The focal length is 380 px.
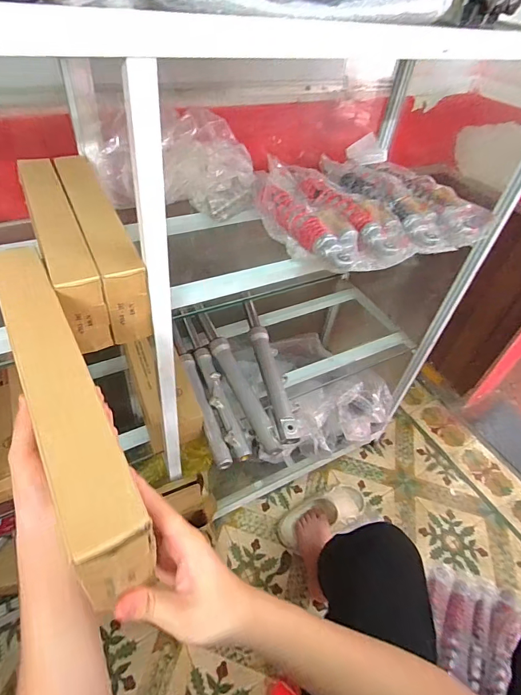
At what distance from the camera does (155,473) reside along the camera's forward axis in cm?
102.8

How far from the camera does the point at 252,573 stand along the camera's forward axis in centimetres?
109.8

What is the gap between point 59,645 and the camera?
345 mm

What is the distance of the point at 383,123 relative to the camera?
0.941m

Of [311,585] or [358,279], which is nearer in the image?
[311,585]

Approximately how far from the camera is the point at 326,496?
3.939ft

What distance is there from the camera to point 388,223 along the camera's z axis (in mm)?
734

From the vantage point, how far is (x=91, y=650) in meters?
0.366

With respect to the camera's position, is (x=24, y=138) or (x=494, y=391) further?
(x=494, y=391)

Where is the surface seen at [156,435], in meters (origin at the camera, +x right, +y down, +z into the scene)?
(-0.205, 0.169, 0.758)

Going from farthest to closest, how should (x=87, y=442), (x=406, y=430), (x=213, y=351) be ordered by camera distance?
(x=406, y=430)
(x=213, y=351)
(x=87, y=442)

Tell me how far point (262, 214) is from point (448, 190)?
400mm

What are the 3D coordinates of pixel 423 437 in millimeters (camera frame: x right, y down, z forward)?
(590, 318, 1443)

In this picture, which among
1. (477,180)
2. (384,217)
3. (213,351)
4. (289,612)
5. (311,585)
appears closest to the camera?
(289,612)

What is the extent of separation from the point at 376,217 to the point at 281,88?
435 mm

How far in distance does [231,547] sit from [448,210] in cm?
102.5

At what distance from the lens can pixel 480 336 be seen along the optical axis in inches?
54.76

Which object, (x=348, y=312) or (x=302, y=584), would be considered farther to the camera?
(x=348, y=312)

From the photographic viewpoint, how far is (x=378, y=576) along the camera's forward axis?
0.755m

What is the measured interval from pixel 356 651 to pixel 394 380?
2.924 ft

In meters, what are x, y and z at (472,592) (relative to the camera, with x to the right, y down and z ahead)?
(0.554, 0.636, 1.079)

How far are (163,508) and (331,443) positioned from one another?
82.4 centimetres

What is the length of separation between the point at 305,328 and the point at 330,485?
52.5 centimetres
